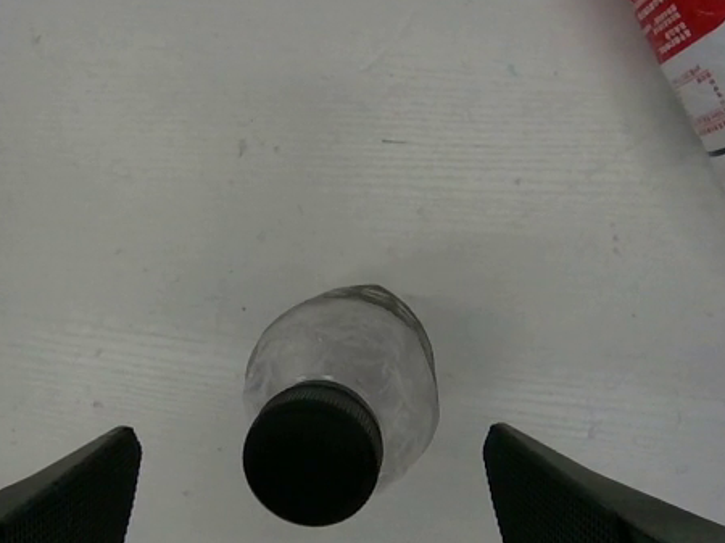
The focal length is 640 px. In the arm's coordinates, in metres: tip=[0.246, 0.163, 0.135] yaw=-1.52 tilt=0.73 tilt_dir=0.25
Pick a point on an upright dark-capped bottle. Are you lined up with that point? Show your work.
Upright dark-capped bottle: at (340, 389)
Going straight down, the gripper lands at: (311, 429)
Error right in the picture: about 0.006 m
Error up in the picture: about 0.009 m
Picture right, in the arm's axes = (cos(yaw), sin(yaw)) = (cos(-1.52), sin(-1.52)) = (0.051, -0.999)
Picture up, in the arm's axes = (-sin(yaw), cos(yaw)) = (0.999, 0.051)
Move = error right * picture right + error up * picture up = 0.006 * (0.051, -0.999) + 0.009 * (0.999, 0.051) = (0.009, -0.006) m
Target = tip + move = (0.246, 0.163) + (0.009, -0.006) = (0.255, 0.157) m
Length of the move = sqrt(0.009^2 + (-0.006)^2) = 0.011 m
Lined up (within 0.02 m)? 0.011 < 0.02, so yes
